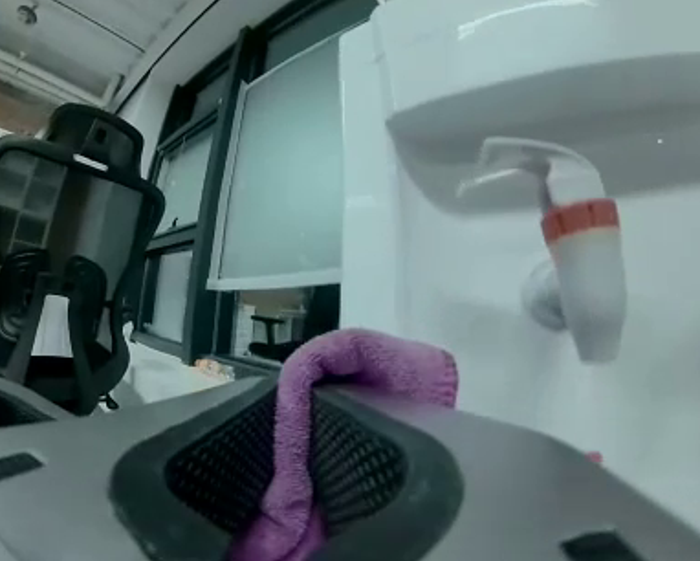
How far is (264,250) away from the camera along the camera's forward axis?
1.082 metres

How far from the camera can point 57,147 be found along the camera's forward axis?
38.3 centimetres

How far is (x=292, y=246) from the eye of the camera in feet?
3.345

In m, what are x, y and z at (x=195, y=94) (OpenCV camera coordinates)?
(-1.334, -1.636, 1.852)

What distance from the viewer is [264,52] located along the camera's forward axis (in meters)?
1.421

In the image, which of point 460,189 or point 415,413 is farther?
point 460,189

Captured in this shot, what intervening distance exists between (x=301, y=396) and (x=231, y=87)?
1.768m

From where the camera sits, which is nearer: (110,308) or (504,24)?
(504,24)

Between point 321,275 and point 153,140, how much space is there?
1.911 metres

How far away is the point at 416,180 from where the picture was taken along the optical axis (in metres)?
0.131

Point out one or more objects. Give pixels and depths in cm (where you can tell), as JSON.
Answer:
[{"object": "dispenser", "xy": [629, 363]}, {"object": "cloth", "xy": [292, 448], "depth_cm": 10.0}]

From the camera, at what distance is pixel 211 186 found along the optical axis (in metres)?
1.186

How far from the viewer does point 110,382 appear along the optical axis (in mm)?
607

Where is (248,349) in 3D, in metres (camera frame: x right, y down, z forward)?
(-0.470, 0.336, 1.252)

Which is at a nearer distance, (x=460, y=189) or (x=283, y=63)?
(x=460, y=189)

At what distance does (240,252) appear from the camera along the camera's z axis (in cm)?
114.3

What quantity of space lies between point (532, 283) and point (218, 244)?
51.14 inches

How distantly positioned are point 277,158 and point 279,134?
135mm
